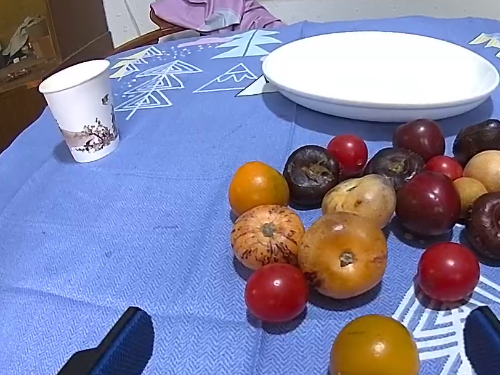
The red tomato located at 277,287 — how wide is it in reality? 2.9 centimeters
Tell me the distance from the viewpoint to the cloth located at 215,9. 105.7 centimeters
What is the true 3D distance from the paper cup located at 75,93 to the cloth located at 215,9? 94.3 centimeters
